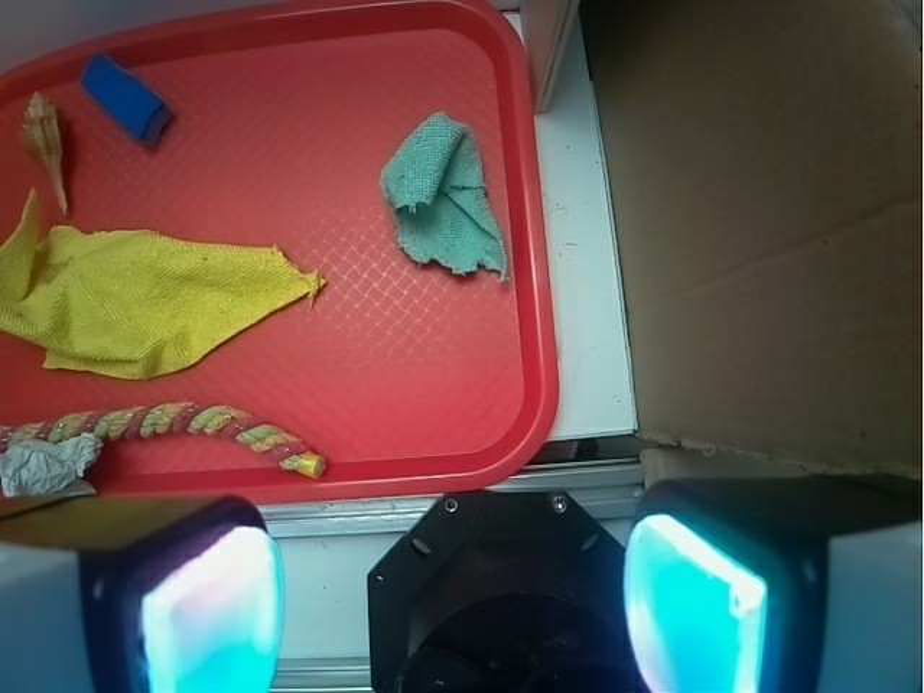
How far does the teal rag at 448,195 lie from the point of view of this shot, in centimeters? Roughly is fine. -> 27cm
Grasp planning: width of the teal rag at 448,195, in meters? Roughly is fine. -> 0.05m
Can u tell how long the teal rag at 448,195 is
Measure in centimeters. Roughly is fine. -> 8cm
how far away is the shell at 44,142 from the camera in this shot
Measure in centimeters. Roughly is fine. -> 27cm
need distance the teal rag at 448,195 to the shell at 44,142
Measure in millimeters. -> 255mm
